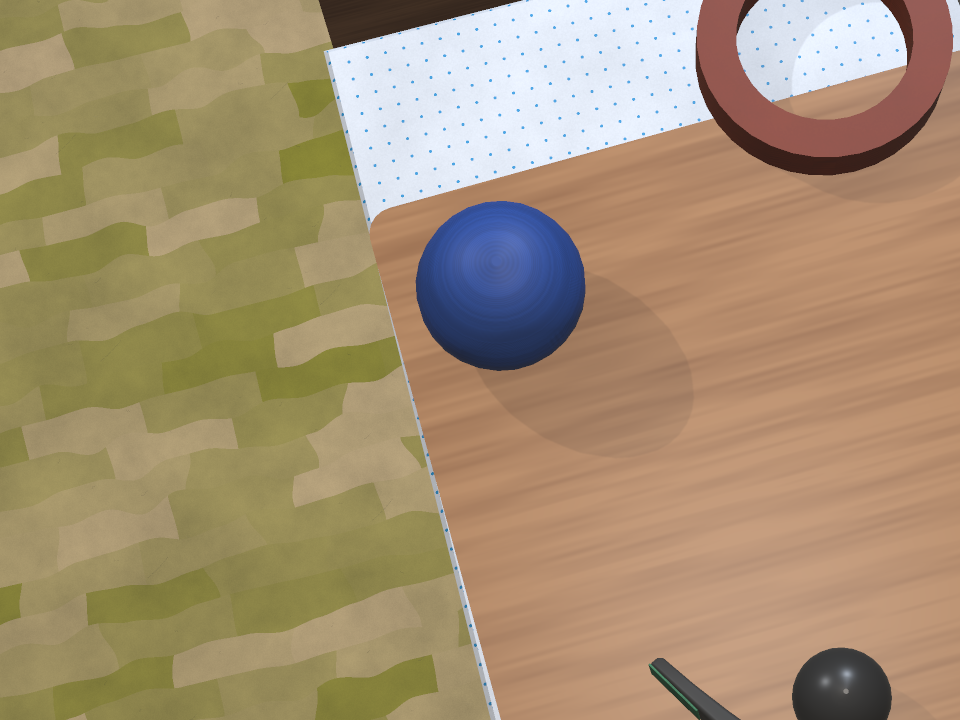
In this image, the depth of point (24, 65) is roughly 2.04 m.
In this image, the depth of the ball @ (841, 687) is roughly 0.96 m.
In this image, the depth of point (938, 68) is roughly 1.04 m.
In this image, the depth of point (177, 336) is roughly 1.97 m.
In this image, the depth of point (711, 700) is roughly 0.85 m.
